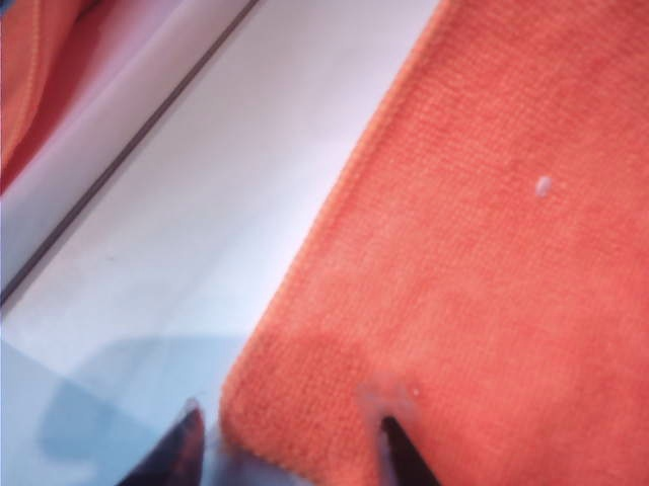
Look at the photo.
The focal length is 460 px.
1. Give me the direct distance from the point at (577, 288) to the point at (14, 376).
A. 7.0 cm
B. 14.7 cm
B.
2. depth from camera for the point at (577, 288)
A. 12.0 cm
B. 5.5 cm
A.
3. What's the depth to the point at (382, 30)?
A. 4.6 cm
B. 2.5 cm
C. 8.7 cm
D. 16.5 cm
D.
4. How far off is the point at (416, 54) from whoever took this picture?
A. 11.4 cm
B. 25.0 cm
A.
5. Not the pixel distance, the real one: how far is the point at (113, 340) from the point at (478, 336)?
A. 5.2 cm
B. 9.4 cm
B.
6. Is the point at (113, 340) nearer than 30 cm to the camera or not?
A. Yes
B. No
A.
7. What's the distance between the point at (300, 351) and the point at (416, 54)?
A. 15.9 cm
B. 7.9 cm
B.
